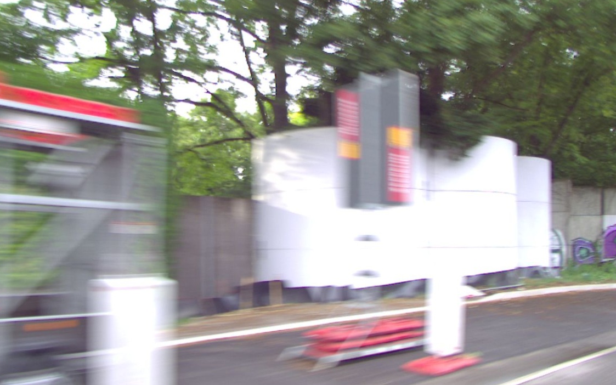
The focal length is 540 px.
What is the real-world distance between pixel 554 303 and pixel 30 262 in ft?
39.0

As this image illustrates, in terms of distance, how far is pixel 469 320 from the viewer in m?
10.2

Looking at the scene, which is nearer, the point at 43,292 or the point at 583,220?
the point at 43,292

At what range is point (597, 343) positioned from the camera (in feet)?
26.7

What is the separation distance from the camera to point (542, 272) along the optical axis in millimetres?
18634

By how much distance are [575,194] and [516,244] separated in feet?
39.5

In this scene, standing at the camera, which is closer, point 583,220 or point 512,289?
point 512,289

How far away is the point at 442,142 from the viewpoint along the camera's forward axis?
48.9ft

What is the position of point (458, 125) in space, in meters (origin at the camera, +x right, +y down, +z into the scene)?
(3.70, -1.58, 14.38)

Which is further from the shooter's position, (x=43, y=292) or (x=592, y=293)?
(x=592, y=293)

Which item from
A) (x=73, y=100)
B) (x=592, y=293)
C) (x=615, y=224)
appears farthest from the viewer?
(x=615, y=224)

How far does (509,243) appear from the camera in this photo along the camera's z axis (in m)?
16.2

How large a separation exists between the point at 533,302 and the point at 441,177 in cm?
410

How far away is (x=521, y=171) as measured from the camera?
64.9 ft

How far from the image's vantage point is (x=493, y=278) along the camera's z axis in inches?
626

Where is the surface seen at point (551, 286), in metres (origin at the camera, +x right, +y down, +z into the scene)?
(6.55, 2.50, 15.54)

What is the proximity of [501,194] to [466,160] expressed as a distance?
1.74 m

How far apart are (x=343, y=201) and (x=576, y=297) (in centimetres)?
922

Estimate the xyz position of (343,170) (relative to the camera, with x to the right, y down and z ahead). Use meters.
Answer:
(0.48, -0.29, 7.86)

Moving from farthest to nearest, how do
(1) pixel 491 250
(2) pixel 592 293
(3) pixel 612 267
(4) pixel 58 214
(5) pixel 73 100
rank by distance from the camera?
(3) pixel 612 267, (1) pixel 491 250, (2) pixel 592 293, (4) pixel 58 214, (5) pixel 73 100

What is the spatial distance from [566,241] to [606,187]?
219 inches

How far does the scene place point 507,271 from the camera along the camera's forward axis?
15739mm

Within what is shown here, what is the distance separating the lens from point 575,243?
26702mm
